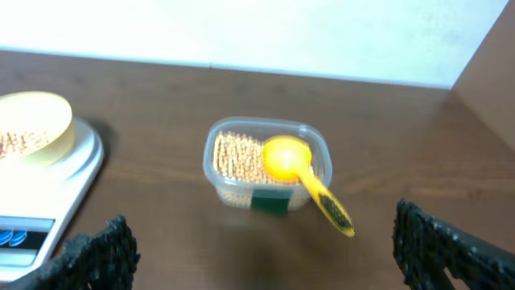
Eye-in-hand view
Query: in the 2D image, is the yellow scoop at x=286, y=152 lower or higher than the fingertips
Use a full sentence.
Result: The yellow scoop at x=286, y=152 is higher in the 2D image.
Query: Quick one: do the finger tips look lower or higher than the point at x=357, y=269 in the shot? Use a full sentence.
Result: In the shot, the finger tips appear higher than the point at x=357, y=269.
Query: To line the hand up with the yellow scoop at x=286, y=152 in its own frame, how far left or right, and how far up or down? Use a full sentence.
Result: To line the gripper up with the yellow scoop at x=286, y=152 in its own frame, it should move 1.5in right and 3.1in down.
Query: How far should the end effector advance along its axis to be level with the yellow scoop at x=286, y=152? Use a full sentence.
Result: In the pointing direction, the distance still to close between the jaws and the yellow scoop at x=286, y=152 is 9.0in.
